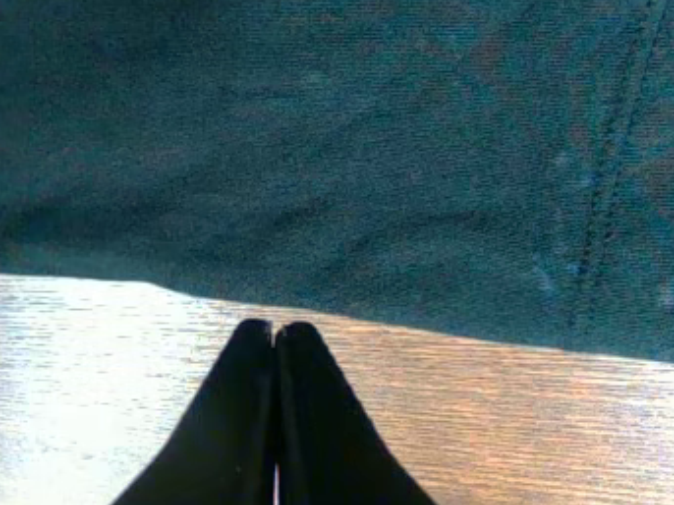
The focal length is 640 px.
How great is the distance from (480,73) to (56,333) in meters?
0.162

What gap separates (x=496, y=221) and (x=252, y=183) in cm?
5.6

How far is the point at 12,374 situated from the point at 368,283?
157mm

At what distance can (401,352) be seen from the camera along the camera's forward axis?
0.575 feet

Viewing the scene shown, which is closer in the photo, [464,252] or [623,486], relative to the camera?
[464,252]

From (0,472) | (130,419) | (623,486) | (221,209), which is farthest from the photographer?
(0,472)

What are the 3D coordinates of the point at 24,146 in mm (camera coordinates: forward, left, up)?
(163, 84, 29)

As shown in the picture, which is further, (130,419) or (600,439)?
(130,419)

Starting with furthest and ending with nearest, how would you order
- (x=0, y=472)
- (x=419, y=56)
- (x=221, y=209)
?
(x=0, y=472)
(x=221, y=209)
(x=419, y=56)

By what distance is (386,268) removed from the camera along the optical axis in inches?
5.85

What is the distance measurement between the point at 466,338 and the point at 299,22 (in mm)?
89

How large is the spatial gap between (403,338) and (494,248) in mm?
44

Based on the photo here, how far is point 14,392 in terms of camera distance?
23.6 centimetres

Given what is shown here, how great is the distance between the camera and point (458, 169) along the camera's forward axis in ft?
0.444

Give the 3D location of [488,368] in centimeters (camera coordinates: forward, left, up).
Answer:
(17.1, -3.9, -3.0)

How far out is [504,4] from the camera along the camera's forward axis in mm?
117

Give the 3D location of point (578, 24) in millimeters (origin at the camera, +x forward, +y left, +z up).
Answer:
(115, -42, 40)

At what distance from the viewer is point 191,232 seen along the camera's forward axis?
0.164 metres

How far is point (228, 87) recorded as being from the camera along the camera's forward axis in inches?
5.44

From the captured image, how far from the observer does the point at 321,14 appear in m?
0.124

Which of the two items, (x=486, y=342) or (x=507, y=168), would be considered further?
(x=486, y=342)

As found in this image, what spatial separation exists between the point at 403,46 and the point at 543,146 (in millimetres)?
33

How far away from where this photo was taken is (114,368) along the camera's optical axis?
8.36 inches
